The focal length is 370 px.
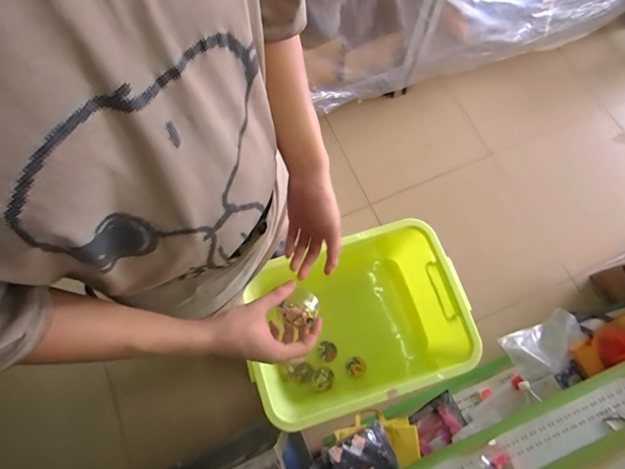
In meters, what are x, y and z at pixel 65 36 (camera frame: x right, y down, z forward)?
(-0.126, -0.101, 0.187)

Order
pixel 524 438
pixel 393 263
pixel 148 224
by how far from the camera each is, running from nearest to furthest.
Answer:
pixel 148 224
pixel 524 438
pixel 393 263

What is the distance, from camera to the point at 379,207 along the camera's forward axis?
161.6cm

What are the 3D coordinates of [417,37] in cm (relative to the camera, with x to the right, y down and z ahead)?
(40.4, -75.9, 141.9)

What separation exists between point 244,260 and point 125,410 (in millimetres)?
1174

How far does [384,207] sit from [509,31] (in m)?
0.93

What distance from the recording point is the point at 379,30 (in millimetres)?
1270

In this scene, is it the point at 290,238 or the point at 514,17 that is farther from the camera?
the point at 514,17

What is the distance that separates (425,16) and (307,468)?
5.096ft

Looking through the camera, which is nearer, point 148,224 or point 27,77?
point 27,77

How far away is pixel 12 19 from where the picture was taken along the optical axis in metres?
0.17

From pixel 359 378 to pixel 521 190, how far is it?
1.26m

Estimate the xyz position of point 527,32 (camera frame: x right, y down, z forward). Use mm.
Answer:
(974, -915, 1664)

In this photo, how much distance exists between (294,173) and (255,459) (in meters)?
0.50

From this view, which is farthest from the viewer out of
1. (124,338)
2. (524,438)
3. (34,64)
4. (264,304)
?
(524,438)

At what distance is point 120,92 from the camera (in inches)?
8.87

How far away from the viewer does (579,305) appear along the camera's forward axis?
142.6cm

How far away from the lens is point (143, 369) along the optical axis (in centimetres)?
144.2

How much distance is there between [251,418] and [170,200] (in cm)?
116.5

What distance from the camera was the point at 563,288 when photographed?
4.971ft

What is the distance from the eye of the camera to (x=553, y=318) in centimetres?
135.3

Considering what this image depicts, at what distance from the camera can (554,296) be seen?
147.9 cm

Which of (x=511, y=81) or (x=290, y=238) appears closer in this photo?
(x=290, y=238)
